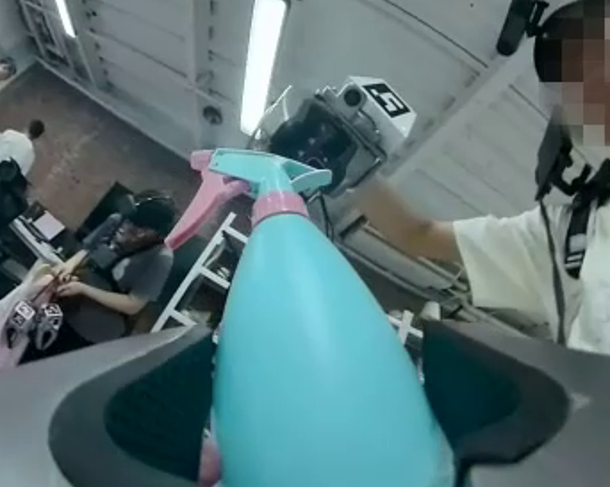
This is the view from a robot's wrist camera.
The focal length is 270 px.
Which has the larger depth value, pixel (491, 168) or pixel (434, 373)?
pixel (491, 168)
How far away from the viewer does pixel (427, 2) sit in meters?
1.12 metres
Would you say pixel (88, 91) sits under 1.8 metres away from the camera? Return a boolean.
false
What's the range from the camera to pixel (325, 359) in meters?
0.08 metres
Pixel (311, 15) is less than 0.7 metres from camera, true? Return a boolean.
false
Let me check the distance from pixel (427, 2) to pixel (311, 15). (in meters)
0.80 metres
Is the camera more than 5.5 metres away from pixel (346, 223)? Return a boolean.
false
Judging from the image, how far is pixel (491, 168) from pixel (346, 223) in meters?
1.71 metres
